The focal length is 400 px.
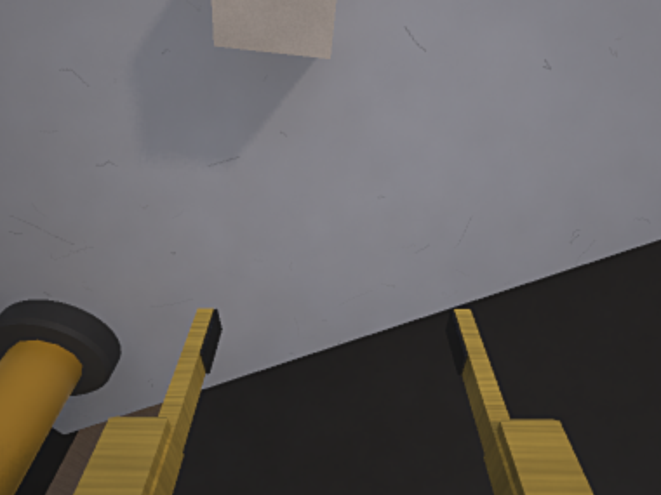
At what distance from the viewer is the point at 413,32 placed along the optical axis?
18.1 centimetres

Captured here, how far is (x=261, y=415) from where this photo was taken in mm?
531

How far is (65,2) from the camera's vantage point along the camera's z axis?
0.571 feet

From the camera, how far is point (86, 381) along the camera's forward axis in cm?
31.9

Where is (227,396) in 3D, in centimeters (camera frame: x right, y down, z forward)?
(-14.5, 20.6, 58.5)

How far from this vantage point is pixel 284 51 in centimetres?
15.1

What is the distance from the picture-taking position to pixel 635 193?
0.772ft

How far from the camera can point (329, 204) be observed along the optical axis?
241 millimetres

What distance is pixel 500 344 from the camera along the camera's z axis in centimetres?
44.5

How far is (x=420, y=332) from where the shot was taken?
50.6cm
